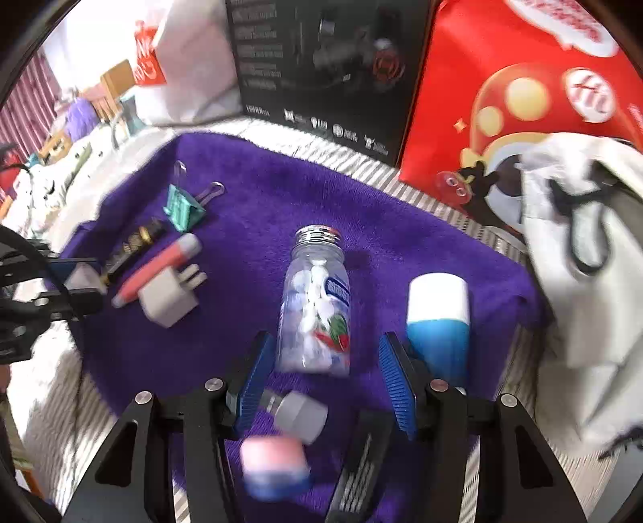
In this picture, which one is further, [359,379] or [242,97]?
[242,97]

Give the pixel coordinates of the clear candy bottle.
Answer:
[318,301]

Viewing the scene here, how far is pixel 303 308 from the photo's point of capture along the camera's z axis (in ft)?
0.391

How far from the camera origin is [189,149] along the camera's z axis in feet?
0.641

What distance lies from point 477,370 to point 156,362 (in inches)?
7.93

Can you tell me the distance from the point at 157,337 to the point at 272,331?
0.284ft

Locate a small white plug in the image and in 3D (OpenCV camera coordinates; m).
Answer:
[300,414], at (-0.013, 0.067, 0.105)

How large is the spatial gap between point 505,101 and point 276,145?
0.219 metres

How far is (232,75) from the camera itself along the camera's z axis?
21.3 cm

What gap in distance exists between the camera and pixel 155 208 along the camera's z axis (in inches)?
7.49

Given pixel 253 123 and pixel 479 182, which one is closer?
pixel 479 182

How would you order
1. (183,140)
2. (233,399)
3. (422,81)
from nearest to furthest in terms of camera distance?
(233,399) → (422,81) → (183,140)

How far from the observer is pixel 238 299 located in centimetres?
15.3

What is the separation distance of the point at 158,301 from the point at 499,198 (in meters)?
0.242

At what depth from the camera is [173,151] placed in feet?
0.644

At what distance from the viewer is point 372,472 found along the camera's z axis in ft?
0.321

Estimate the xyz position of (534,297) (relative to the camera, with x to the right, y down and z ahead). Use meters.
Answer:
(0.127, 0.015, 0.112)

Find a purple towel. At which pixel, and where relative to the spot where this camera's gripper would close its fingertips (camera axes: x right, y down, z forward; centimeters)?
[249, 322], offset (-4.9, -0.6, 1.8)

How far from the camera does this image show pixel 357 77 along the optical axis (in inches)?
6.13

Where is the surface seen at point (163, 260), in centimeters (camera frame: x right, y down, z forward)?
(-12.0, -1.0, 15.3)
